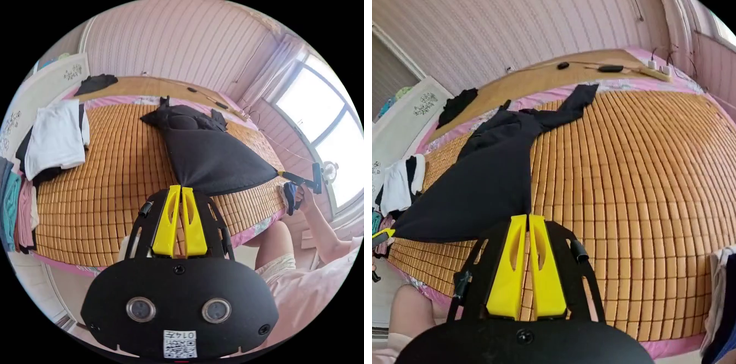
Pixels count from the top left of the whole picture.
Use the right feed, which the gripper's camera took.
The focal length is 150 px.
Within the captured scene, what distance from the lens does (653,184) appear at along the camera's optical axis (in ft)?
1.14

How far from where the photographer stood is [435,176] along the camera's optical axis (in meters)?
0.70

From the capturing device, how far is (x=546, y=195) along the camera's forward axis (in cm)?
41.6

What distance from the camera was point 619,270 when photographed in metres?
0.27

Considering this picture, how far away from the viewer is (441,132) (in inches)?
43.51

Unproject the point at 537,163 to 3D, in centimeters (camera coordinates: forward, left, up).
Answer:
(49.7, 5.1, 5.9)

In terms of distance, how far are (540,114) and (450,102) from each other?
1342 mm

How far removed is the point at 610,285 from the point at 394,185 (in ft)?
3.24

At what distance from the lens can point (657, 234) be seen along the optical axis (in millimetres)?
284

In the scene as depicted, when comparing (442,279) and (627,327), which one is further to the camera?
(442,279)

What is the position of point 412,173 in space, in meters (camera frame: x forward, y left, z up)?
(0.590, 0.719, 0.087)

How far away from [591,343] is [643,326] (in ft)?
1.02

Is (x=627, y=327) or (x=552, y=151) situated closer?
(x=627, y=327)

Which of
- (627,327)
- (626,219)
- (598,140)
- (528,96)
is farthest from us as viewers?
(528,96)

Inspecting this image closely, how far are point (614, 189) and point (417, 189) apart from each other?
854 mm

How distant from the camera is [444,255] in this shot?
39.0cm

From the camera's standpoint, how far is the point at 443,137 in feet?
3.29

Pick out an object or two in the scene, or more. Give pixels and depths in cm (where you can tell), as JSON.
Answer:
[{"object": "sleeves", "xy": [569, 103], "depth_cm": 61.1}, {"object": "black long sleeve", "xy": [481, 189]}]
